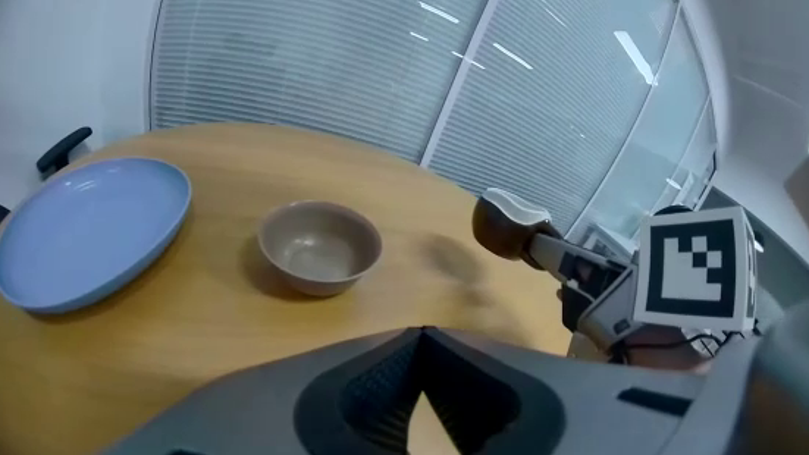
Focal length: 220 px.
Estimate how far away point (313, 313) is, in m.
0.173
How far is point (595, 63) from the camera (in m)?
0.681
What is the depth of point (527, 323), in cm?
26.1
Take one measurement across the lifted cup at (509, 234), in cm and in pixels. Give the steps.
Physical span ≈ 7.3 cm
Endpoints: (499, 256), (526, 201)
Span in the image = √((526 - 499)² + (256 - 201)²) = 61 px
